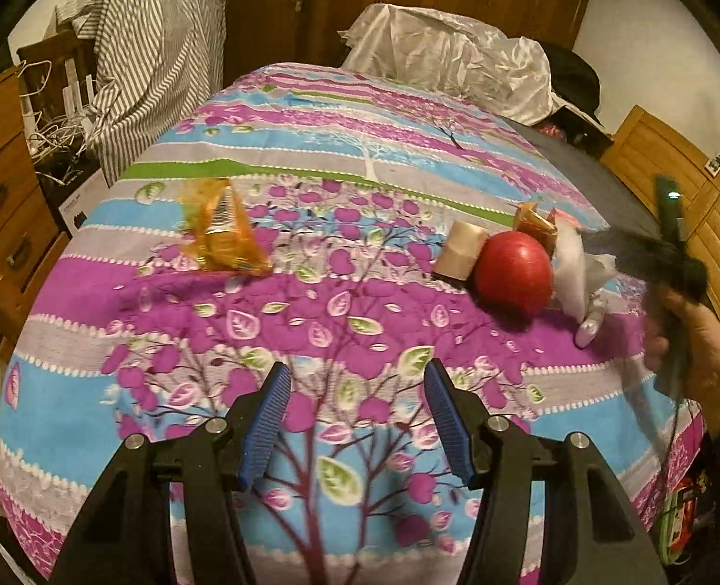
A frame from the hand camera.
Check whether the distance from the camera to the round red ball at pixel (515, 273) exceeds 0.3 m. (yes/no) No
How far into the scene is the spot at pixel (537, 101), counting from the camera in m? 1.096 m
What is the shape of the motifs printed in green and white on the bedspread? They are shaped like pointed leaves.
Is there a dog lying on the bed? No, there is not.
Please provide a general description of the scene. A bed covered with a colourful patterned spread holds several small items, including an orange packet on the left and a group of objects on the right. Two black gripper jaws appear in the foreground, and a hand holds a dark device at the right edge. Wooden furniture and draped fabric are visible around the bed.
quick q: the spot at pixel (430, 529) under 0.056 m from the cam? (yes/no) No
